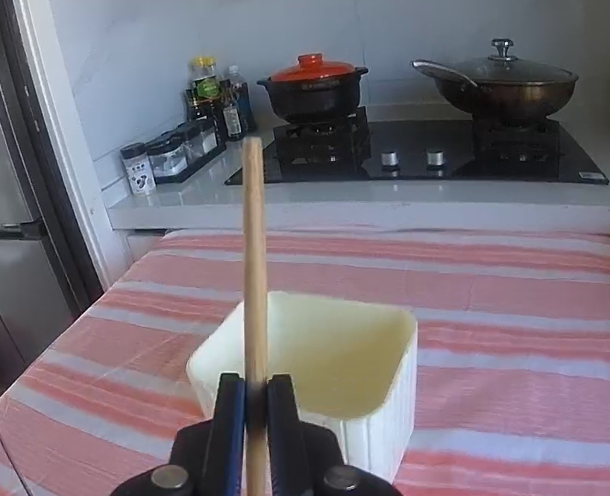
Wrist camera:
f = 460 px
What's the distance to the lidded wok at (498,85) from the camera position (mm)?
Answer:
746mm
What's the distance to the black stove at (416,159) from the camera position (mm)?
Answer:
882mm
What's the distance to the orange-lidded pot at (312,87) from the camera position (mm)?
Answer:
918mm
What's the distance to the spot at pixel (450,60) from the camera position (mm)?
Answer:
1107mm
